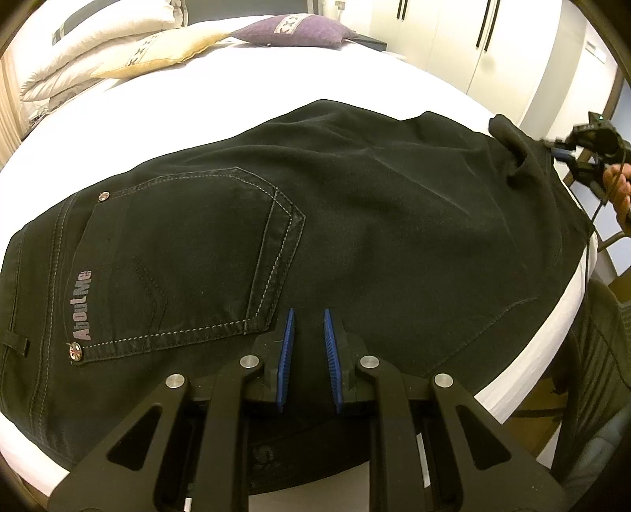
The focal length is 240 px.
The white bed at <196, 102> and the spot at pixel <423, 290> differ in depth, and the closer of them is the spot at pixel <423, 290>.
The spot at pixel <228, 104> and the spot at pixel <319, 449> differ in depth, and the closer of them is the spot at pixel <319, 449>.
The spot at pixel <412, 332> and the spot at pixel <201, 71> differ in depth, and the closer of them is the spot at pixel <412, 332>.
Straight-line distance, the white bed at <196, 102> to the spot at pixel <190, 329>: 0.412 m.
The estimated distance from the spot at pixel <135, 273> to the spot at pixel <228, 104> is 0.337 m.
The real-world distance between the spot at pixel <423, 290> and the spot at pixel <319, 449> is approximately 0.105 m.
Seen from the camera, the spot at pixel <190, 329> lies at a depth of 0.114 m.
